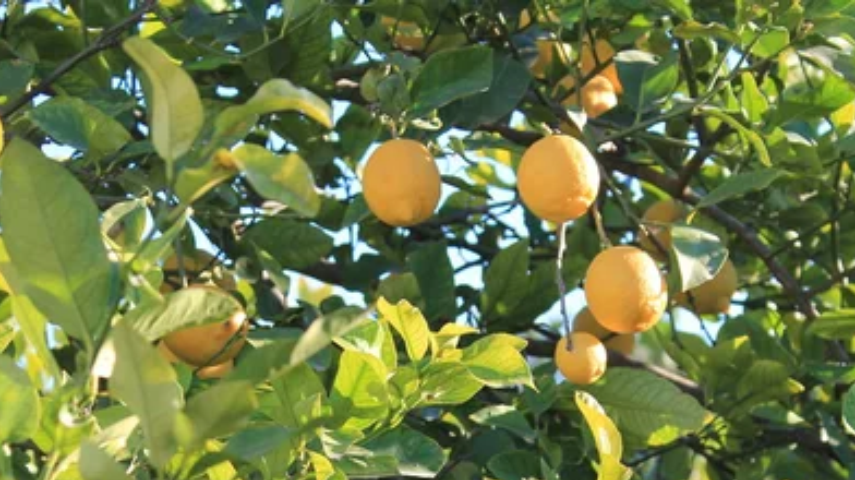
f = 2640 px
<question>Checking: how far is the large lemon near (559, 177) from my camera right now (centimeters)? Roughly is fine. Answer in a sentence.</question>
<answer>The distance from the camera to the large lemon near (559, 177) is 208 centimeters.</answer>
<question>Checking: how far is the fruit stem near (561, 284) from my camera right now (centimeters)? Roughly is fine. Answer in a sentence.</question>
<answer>The distance from the camera to the fruit stem near (561, 284) is 200 centimeters.</answer>
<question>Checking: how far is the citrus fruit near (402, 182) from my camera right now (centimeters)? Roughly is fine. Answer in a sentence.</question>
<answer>The distance from the camera to the citrus fruit near (402, 182) is 213 centimeters.</answer>
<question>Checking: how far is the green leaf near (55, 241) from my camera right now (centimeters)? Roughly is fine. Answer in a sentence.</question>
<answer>The distance from the camera to the green leaf near (55, 241) is 143 centimeters.</answer>
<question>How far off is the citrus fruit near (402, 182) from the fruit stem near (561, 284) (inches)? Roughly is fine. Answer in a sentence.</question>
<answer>The 3D distance between the fruit stem near (561, 284) and the citrus fruit near (402, 182) comes to 8 inches.</answer>
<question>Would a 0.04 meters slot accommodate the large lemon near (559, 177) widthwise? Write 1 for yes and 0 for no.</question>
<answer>0</answer>
